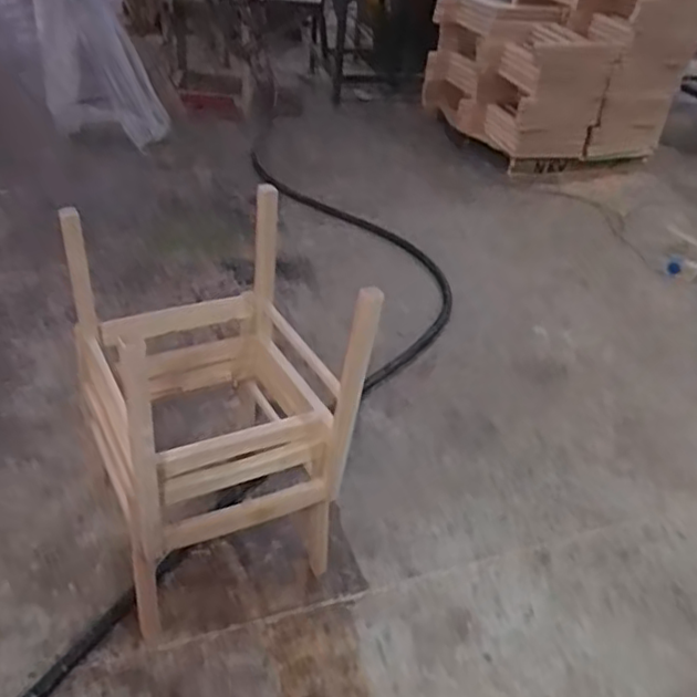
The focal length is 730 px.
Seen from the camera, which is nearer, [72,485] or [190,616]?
[190,616]

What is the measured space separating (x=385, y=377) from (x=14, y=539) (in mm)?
1222

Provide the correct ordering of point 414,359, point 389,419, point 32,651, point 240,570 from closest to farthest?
1. point 32,651
2. point 240,570
3. point 389,419
4. point 414,359

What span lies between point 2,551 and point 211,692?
2.013 feet

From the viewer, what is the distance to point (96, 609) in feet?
5.338

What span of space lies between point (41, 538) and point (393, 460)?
3.132 feet

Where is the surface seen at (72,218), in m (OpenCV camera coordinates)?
(-0.512, -0.241, 1.350)

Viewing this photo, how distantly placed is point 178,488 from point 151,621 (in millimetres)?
375

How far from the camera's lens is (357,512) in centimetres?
195.3

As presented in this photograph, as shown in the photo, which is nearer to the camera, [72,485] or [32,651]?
[32,651]

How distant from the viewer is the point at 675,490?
2093 millimetres

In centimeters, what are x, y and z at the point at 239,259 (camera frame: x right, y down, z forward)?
(-43.6, -35.6, 290.5)

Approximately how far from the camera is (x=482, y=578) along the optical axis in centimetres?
180.4

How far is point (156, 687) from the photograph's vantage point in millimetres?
1533

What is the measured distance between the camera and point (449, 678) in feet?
5.250

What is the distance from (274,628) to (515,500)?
0.765 metres

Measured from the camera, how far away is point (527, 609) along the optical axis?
5.730 ft

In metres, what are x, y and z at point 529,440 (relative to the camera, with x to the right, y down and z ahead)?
(0.557, 0.285, 2.235)

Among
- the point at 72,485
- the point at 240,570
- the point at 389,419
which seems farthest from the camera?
the point at 389,419

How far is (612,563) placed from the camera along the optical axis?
1.872 meters

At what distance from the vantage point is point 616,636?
5.610 feet

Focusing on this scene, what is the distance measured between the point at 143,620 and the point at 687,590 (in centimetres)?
136.5
